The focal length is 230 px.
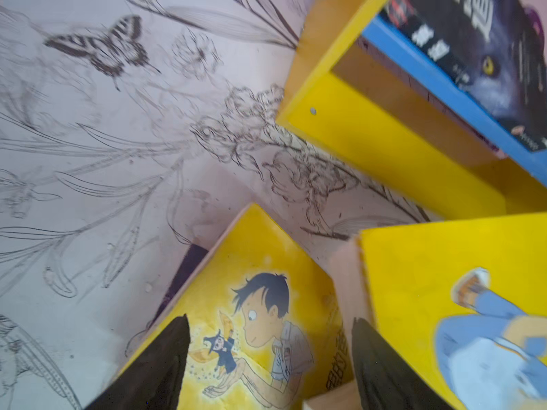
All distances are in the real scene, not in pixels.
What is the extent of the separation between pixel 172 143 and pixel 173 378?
0.199 metres

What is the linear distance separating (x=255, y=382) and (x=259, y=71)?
0.310m

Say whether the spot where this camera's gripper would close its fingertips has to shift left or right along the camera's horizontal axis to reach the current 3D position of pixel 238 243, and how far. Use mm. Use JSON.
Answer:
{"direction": "left", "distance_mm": 25}

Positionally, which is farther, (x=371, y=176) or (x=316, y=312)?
(x=371, y=176)

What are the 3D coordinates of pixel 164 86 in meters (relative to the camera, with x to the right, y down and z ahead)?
(-0.115, -0.116, 0.238)

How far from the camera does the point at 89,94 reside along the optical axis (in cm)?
20.7

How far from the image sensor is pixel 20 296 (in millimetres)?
160

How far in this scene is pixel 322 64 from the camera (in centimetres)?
20.4

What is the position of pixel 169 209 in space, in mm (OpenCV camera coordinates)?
(-98, 4, 214)

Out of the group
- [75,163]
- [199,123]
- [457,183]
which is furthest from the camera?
[457,183]

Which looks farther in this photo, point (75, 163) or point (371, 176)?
point (371, 176)

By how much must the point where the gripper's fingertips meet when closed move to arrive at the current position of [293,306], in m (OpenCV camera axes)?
(0.018, 0.029, 0.097)

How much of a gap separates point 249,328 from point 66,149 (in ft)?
0.670

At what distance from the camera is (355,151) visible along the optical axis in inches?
12.66

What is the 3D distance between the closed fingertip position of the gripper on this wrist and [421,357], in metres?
0.100

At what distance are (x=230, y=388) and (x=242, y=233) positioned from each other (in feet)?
0.331

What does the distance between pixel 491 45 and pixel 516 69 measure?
1.63 inches

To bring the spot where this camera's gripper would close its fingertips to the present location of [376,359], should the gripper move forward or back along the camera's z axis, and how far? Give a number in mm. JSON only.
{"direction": "back", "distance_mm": 20}

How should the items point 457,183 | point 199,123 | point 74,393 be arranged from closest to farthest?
1. point 74,393
2. point 199,123
3. point 457,183

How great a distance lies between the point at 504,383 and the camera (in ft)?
0.449

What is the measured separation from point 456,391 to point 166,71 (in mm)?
337

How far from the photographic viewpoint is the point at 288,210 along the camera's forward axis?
0.268 meters

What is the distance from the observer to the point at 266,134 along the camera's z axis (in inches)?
10.98

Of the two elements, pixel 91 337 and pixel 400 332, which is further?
pixel 91 337

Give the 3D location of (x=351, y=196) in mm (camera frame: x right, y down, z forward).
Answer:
(105, -12, 315)

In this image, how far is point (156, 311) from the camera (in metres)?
0.193

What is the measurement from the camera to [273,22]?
1.075ft
